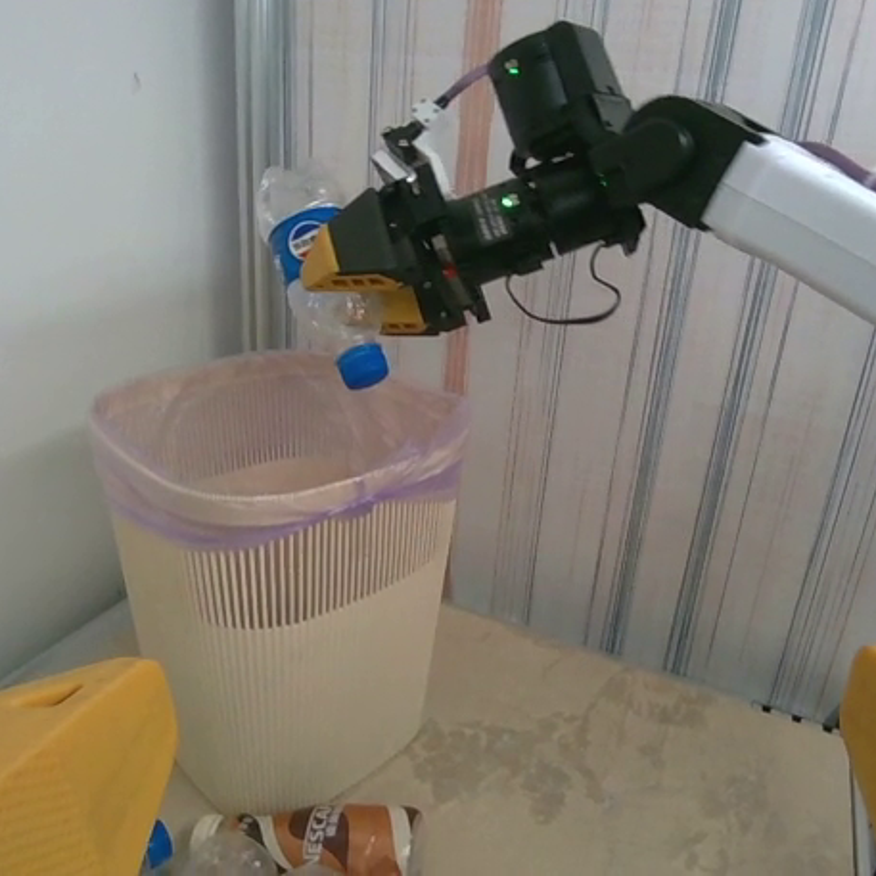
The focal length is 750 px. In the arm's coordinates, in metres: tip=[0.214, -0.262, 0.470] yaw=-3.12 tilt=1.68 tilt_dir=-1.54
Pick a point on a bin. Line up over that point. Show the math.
Bin: at (275, 608)
Spot straight below the gripper: below the picture
Gap right in the picture: about -0.129 m
Gap up in the picture: about 0.336 m
Picture right, in the arm's axes = (cos(yaw), sin(yaw)) = (cos(-3.12), sin(-3.12)) = (-1.000, -0.022)
Picture up, in the arm's axes = (-sin(yaw), cos(yaw)) = (0.022, -1.000)
Move = gap right * picture right + gap up * picture up = -0.129 * (-1.000, -0.022) + 0.336 * (0.022, -1.000) = (0.136, -0.333) m
Target = tip + move = (0.214, -0.262) + (0.136, -0.333) = (0.350, -0.595) m
Distance to move = sqrt(0.136^2 + (-0.333)^2) = 0.360 m
Lined up before the move (within 0.02 m)? 0.360 >= 0.02, so no
